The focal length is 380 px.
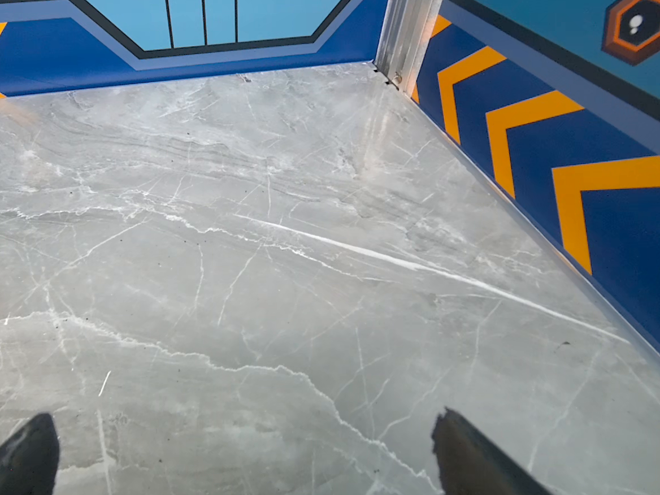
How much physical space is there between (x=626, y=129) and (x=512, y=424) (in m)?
0.21

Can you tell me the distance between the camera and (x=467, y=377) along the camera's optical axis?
0.22m

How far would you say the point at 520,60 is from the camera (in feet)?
1.17

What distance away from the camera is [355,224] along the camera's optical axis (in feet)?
0.90

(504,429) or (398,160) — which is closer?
(504,429)

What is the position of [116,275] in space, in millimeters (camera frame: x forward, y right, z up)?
(212, -131, -16)

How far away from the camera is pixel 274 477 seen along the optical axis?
169mm

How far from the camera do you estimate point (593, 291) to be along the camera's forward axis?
341 mm

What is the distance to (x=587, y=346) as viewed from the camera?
9.59 inches

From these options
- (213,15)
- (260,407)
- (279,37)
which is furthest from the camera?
(279,37)

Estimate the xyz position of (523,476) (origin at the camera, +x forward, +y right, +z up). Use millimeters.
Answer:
(84, 34, -39)

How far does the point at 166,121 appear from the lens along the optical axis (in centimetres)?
31.7

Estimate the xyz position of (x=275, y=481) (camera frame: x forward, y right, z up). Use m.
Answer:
(0.169, -0.025, -0.093)

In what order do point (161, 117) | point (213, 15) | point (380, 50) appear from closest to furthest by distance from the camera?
point (161, 117)
point (213, 15)
point (380, 50)

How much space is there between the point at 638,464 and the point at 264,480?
16.5 centimetres

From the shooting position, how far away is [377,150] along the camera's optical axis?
1.088 feet

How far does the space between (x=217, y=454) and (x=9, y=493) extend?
110 millimetres

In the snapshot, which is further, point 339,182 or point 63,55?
point 63,55

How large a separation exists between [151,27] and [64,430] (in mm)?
364

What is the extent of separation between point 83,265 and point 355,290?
0.17m

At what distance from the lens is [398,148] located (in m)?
0.34

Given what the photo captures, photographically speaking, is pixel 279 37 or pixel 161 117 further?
pixel 279 37
